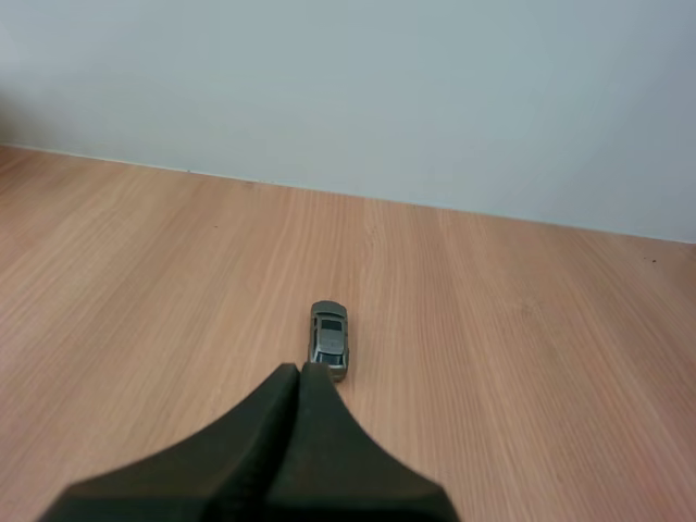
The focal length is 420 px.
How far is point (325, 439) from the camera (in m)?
0.07
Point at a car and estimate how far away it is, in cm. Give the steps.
Position in the image: (330, 315)
Edges: (310, 341), (347, 341)
Apparent span = 347 − 310 = 37 px
True span ≈ 2.4 cm
Distance = focal length × true span / apparent span = 420 × 2.4 / 37 = 27.2 cm
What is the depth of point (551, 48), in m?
0.39
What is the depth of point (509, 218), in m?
0.50
